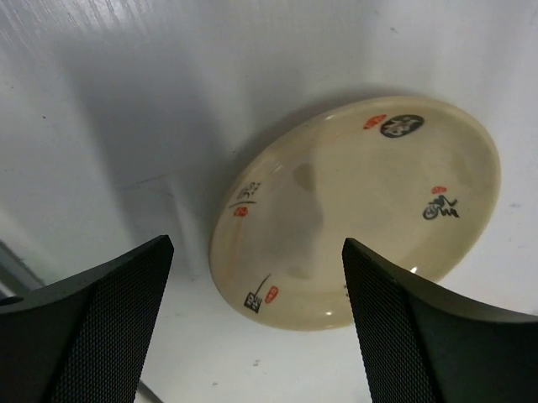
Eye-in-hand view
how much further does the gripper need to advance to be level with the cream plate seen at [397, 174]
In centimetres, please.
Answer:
3.0 cm
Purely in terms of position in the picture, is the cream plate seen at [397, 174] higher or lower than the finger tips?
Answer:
higher
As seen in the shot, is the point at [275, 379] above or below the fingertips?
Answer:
below
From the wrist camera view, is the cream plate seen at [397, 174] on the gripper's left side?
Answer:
no
